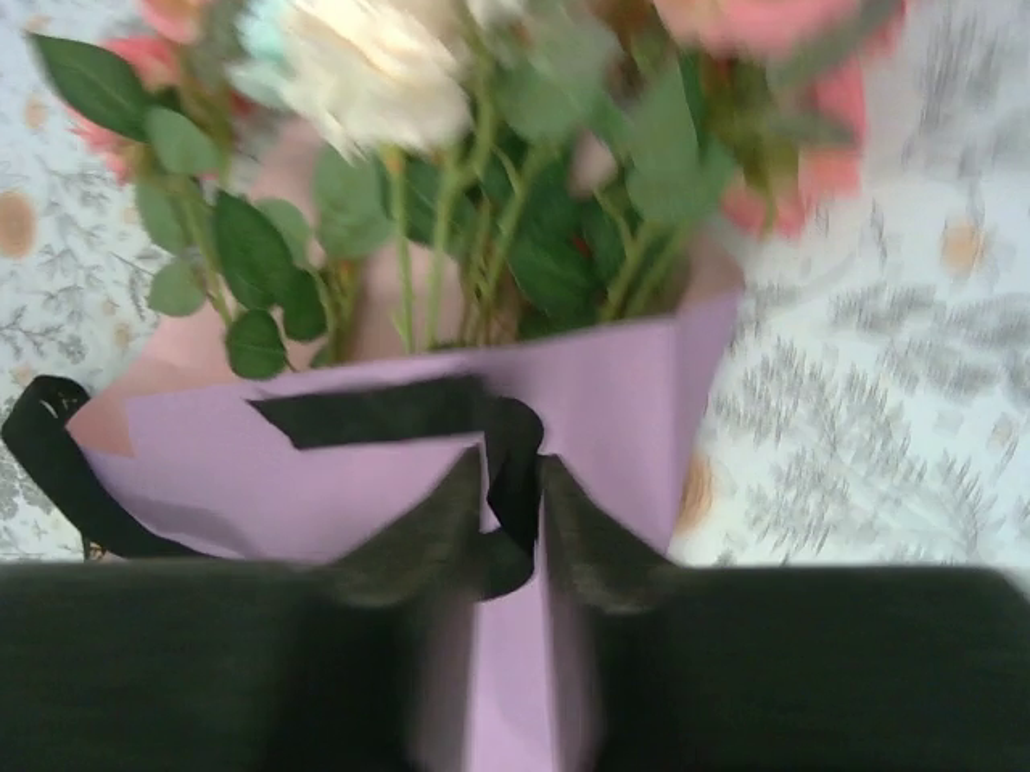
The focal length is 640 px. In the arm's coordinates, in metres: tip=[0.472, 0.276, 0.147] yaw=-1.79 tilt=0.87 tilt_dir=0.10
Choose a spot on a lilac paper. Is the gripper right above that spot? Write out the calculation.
Lilac paper: at (321, 459)
Spot straight below the gripper: (595, 424)
Gap right in the picture ≈ -0.118 m
Gap up in the picture ≈ -0.020 m
Picture right, in the arm's axes = (cos(yaw), sin(yaw)) = (cos(-1.79), sin(-1.79)) = (-0.217, -0.976)
Picture up, in the arm's axes = (-sin(yaw), cos(yaw)) = (0.976, -0.217)
Move = gap right * picture right + gap up * picture up = -0.118 * (-0.217, -0.976) + (-0.020) * (0.976, -0.217) = (0.006, 0.120) m
New position = tip + move = (0.472, 0.276) + (0.006, 0.120) = (0.478, 0.396) m
Distance to move = sqrt(0.006^2 + 0.120^2) = 0.120 m
Lined up (within 0.02 m)? 0.120 >= 0.02, so no
